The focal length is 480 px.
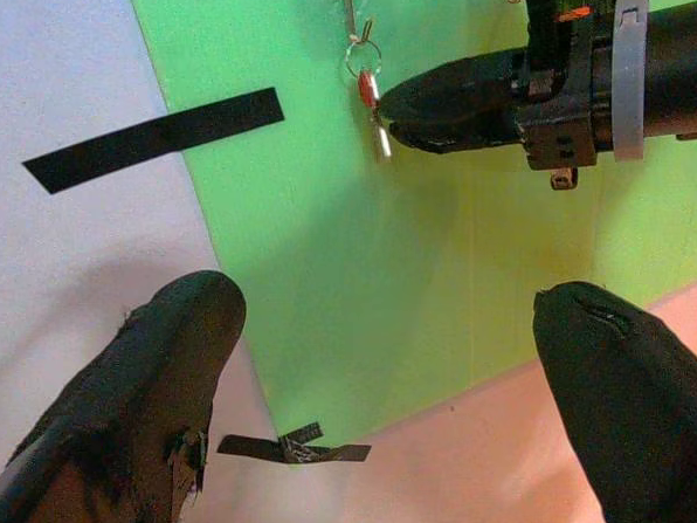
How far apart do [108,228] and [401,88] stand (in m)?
0.151

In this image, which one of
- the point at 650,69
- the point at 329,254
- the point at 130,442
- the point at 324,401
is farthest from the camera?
the point at 324,401

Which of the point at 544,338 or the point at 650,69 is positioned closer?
the point at 544,338

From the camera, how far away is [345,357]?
1.012 ft

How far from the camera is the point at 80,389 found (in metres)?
0.063

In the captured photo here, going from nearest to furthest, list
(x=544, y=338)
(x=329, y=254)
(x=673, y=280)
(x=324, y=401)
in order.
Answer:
(x=544, y=338) < (x=329, y=254) < (x=324, y=401) < (x=673, y=280)

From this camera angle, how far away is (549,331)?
0.094 meters

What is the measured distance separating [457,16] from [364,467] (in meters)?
0.309

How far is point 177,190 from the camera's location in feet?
0.743

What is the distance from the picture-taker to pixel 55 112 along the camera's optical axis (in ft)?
0.637

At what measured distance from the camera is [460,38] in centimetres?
24.9

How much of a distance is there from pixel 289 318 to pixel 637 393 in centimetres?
22.6

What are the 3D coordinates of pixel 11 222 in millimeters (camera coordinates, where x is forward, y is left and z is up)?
(204, 145, 17)

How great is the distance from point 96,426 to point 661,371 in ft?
0.243

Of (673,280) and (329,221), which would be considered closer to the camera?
(329,221)

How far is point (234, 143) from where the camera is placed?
0.228 metres

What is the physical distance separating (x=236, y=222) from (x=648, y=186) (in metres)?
0.306

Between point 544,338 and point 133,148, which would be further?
point 133,148

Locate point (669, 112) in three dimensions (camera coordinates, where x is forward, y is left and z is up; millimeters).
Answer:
(168, -113, 52)

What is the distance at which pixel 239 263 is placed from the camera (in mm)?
254

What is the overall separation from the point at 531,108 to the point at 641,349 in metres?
0.137

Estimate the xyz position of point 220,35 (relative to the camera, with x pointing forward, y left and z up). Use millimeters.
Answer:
(207, 56, 98)

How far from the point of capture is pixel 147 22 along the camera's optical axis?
195mm
